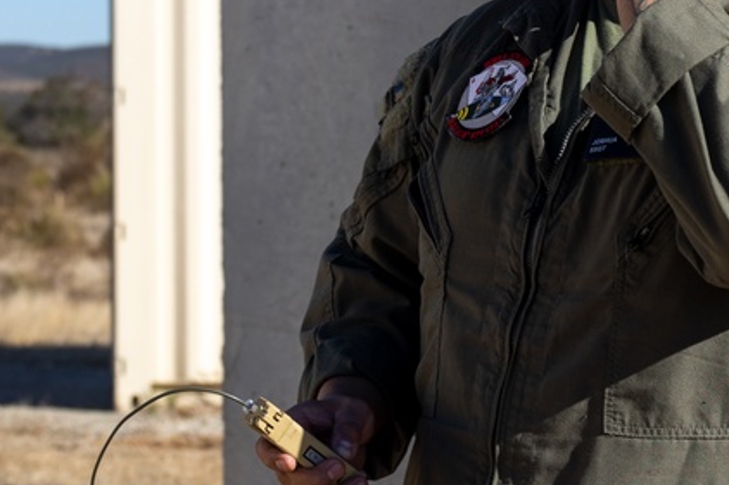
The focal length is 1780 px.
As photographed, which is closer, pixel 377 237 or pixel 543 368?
pixel 543 368

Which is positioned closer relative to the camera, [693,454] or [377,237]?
[693,454]

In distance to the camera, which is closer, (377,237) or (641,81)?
(641,81)

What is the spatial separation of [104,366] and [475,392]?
34.0ft

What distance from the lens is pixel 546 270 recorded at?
1917 mm

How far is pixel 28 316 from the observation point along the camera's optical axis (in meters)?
14.1

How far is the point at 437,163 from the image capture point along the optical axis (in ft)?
6.90

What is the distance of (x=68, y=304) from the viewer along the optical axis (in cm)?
1516

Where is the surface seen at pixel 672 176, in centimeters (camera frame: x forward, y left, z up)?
(169, -30, 6)

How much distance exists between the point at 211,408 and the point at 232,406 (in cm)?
645

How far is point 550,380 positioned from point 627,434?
0.34 ft

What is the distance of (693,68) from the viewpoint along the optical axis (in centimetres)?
171

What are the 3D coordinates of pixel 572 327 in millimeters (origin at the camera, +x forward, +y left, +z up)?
(1889, -221, -90)

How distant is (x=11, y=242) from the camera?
20382 millimetres

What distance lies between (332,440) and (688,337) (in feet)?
1.58

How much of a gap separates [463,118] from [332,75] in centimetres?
179

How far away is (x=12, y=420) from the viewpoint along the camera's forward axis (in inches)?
391

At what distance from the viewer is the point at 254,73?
402 cm

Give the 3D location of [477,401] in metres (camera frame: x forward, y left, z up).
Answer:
(1.96, -0.12, -0.17)

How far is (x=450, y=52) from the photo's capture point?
7.22ft

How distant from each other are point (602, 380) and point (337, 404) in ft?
1.29
